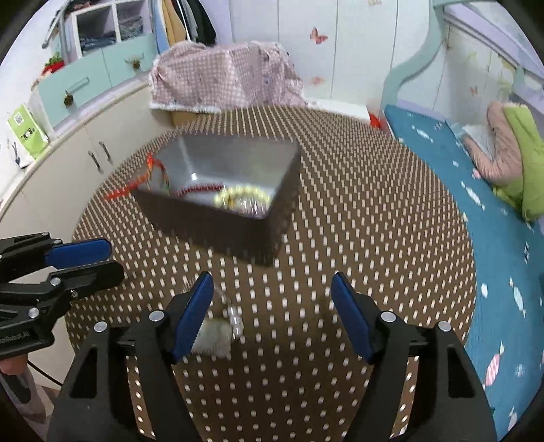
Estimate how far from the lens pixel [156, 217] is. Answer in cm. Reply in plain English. Pixel [156, 217] sits 18.1 centimetres from the camera.
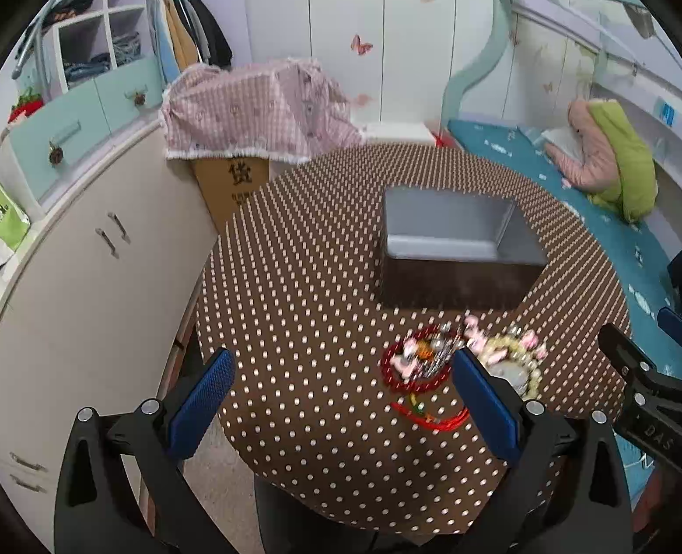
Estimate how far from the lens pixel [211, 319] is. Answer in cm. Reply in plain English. Pixel [211, 319] sits 23.6 centimetres from the camera.
